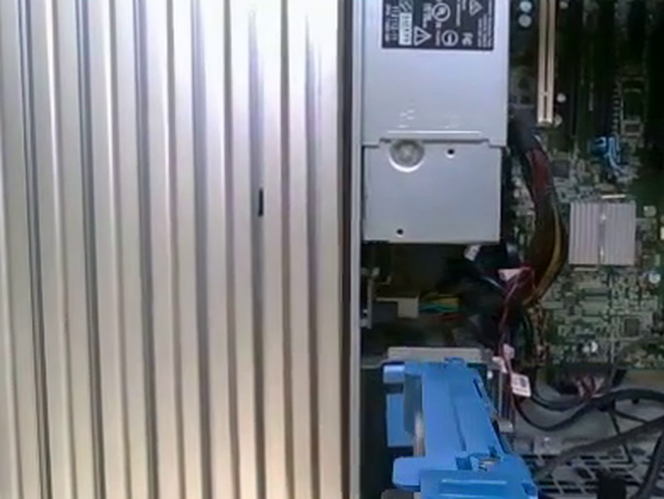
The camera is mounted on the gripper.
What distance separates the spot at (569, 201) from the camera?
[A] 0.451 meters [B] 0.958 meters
[A] 0.451 meters
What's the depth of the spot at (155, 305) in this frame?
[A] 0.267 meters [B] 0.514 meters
[B] 0.514 meters
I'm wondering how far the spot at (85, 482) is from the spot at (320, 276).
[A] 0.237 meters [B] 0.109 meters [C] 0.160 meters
[A] 0.237 meters
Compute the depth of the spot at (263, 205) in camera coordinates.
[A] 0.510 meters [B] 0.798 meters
[A] 0.510 meters
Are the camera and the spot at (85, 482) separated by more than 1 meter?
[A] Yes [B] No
[B] No
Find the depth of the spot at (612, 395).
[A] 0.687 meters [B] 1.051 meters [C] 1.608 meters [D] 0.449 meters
[D] 0.449 meters
